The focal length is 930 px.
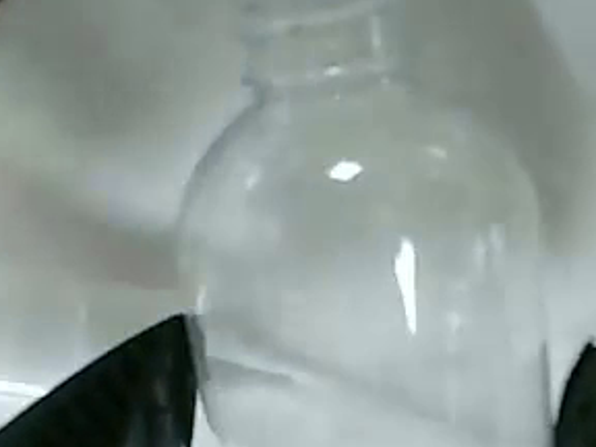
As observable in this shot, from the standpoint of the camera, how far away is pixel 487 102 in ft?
0.45

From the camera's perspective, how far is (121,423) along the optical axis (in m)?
0.12

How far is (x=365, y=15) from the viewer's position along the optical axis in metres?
0.13

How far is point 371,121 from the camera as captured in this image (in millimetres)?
138

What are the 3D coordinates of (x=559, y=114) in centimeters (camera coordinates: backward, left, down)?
(-13.4, -3.7, -1.5)

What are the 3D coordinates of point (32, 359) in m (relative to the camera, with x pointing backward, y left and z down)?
(-0.158, 0.046, 0.023)

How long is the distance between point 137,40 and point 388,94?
0.123ft

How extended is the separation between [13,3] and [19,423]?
61 millimetres

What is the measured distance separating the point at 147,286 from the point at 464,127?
0.06 metres

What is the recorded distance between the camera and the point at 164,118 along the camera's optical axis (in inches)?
5.56

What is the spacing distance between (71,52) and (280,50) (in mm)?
31

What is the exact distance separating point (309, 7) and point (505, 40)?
1.08 inches

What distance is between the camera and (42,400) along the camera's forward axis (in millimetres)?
116

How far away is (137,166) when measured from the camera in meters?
0.14

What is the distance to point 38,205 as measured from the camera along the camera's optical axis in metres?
0.15

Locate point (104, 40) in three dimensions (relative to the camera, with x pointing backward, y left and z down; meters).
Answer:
(-0.137, 0.028, -0.027)

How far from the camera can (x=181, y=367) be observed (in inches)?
5.25

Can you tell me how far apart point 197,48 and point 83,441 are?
5.9 cm
